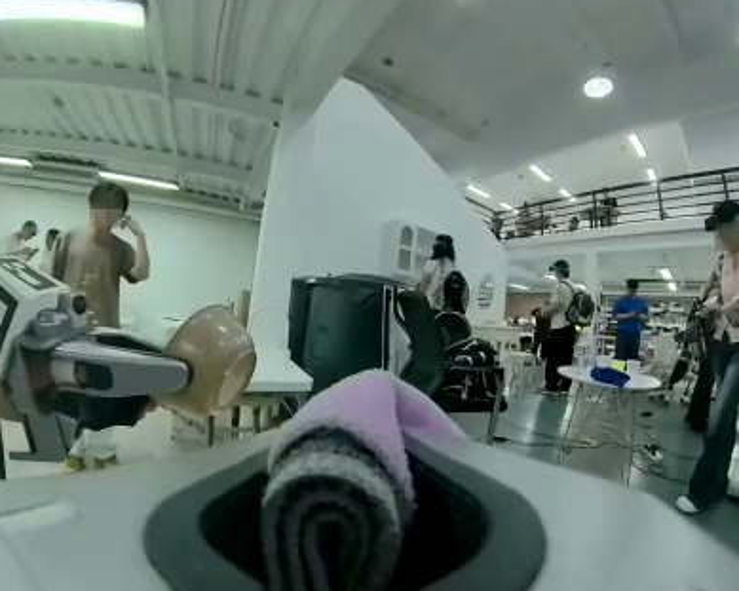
<question>The point at <371, 101> is how far from the camera?</question>
<answer>3.19 m</answer>
<question>What's the depth to the point at <574, 137>?</question>
<answer>4.99 m</answer>
<question>How far is the point at <568, 56> located from the point at <371, 101>?</question>
<answer>4.02 m</answer>
